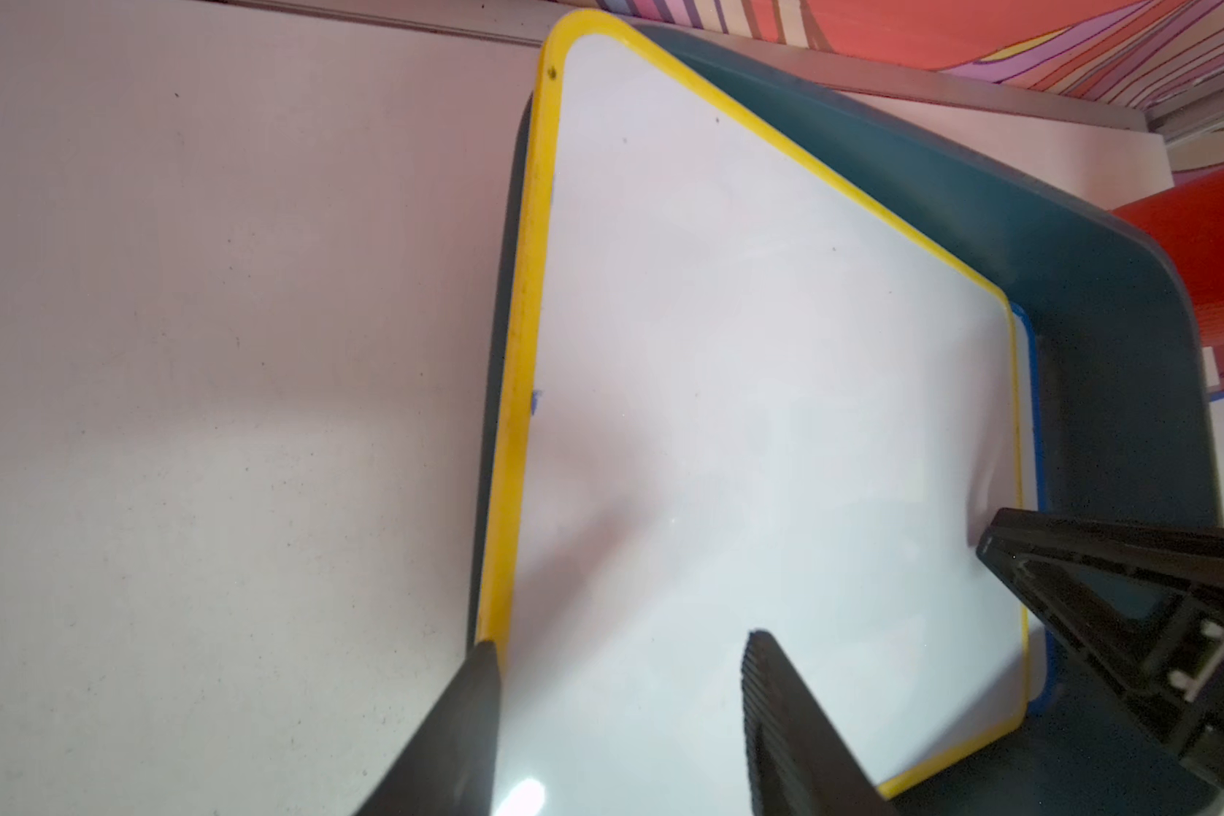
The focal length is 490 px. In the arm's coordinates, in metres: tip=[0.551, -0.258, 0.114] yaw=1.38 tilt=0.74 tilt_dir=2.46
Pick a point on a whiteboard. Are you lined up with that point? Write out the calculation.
Whiteboard: pixel (759, 407)
Going straight down, the gripper lands at: (564, 640)
Gap right in the picture: about 0.062 m
Gap up in the picture: about 0.055 m
Picture right, in the arm's axes = (cos(yaw), sin(yaw)) = (cos(1.38), sin(1.38)) = (0.190, 0.982)
Picture up, in the arm's axes = (-sin(yaw), cos(yaw)) = (-0.982, 0.190)
Move = gap right * picture right + gap up * picture up = 0.062 * (0.190, 0.982) + 0.055 * (-0.982, 0.190) = (-0.042, 0.071) m
Goal = tip + move = (0.551, -0.258) + (-0.042, 0.071) = (0.509, -0.187) m
Length of the move = sqrt((-0.042)^2 + 0.071^2) = 0.082 m
Lined up (within 0.02 m)? 0.082 >= 0.02, so no
